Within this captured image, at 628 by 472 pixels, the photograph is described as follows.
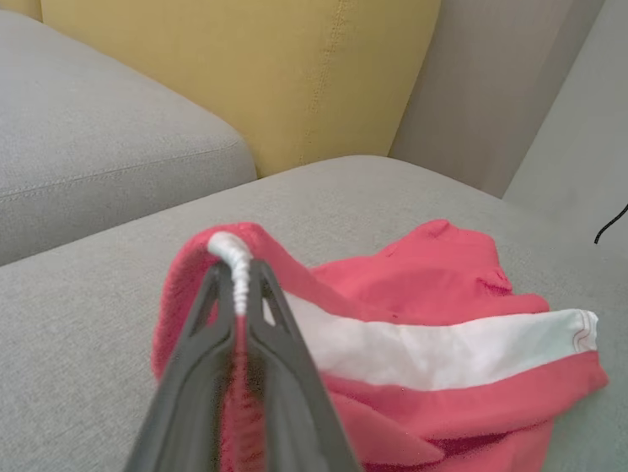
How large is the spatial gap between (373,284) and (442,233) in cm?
12.6

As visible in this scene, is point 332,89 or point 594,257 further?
point 332,89

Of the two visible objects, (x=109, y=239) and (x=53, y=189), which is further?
(x=53, y=189)

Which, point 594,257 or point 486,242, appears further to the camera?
point 594,257

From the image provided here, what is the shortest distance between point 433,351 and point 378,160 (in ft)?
1.423

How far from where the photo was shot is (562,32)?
2.405 feet

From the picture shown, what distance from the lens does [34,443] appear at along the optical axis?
6.38 inches

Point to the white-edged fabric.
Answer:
(238, 273)

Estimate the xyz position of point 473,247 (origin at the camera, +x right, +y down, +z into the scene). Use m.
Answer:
(0.124, 0.009, 0.354)

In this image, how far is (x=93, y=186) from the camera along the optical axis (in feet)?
1.505

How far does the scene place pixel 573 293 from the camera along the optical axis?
15.77 inches

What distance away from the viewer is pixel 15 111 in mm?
483

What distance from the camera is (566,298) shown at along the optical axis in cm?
38.9

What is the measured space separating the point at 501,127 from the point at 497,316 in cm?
63.7

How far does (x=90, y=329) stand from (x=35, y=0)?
1.440 metres

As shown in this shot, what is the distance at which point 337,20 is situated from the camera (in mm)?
599

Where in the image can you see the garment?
(438, 341)

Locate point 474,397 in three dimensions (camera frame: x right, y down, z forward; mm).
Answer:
(80, 82, 223)

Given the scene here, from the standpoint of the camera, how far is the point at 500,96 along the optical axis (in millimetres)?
794
